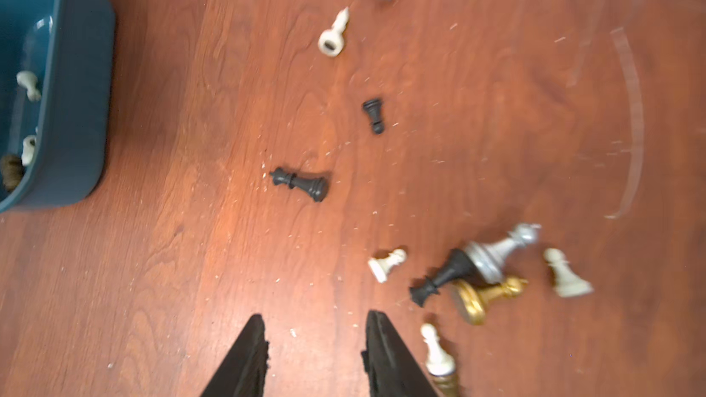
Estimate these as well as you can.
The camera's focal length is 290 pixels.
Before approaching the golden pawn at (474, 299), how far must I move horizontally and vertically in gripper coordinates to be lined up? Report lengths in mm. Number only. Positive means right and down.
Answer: (85, 44)
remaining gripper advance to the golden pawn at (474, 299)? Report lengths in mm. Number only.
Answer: 51
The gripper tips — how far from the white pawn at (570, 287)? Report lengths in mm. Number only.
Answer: 152
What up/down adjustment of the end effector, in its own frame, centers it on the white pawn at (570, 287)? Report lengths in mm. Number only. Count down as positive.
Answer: 37
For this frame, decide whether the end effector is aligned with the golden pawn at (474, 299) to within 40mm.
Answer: No
